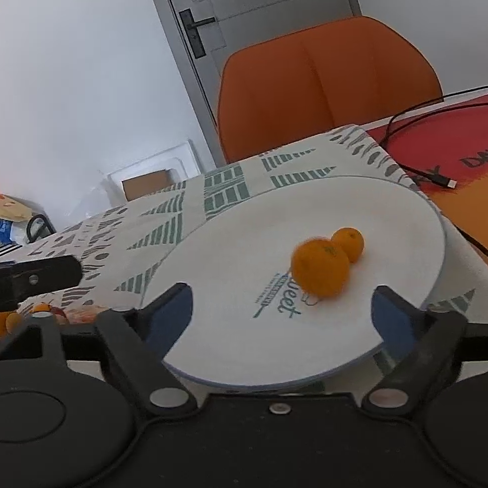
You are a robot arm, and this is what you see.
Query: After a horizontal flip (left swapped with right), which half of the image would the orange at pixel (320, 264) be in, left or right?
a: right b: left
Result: b
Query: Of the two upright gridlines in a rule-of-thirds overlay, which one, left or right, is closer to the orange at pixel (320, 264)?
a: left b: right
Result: b
